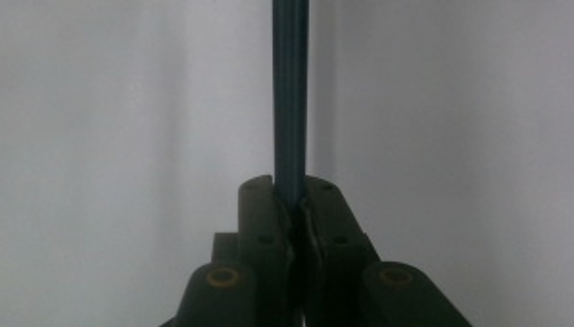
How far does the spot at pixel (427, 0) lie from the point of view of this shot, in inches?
6.7 inches.
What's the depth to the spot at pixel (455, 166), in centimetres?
15.5 centimetres.
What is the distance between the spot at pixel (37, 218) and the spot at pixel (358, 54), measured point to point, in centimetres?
13.4 centimetres.
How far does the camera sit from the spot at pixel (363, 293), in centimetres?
7.0 centimetres.
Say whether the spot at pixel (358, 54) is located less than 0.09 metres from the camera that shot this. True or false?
False.
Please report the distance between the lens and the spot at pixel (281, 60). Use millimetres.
80 millimetres.
